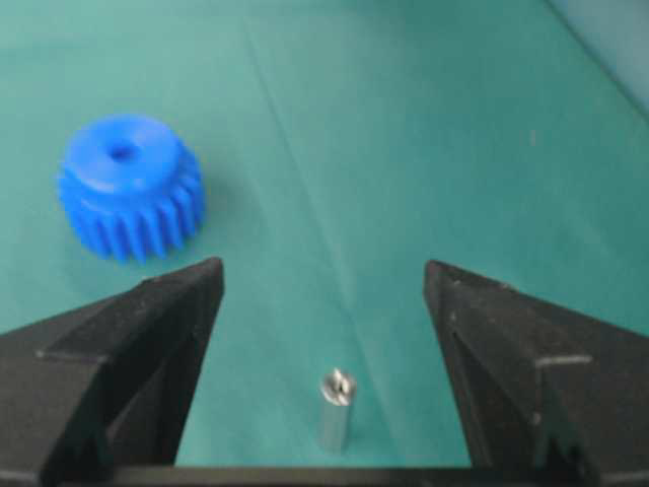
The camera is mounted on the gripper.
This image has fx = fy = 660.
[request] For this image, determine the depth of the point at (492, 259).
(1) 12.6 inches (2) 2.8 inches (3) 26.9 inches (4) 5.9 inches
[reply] (1)
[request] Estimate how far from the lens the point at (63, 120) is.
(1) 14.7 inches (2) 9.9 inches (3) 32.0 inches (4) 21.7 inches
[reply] (1)
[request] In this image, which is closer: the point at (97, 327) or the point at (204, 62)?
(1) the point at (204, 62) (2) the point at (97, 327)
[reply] (2)
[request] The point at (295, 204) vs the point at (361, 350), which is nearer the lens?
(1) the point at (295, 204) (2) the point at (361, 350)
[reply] (2)
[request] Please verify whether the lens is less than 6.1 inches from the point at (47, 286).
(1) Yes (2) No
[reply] (2)
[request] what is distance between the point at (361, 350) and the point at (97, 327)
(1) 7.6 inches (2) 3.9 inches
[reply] (1)
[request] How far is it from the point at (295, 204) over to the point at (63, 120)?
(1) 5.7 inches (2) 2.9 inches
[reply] (1)
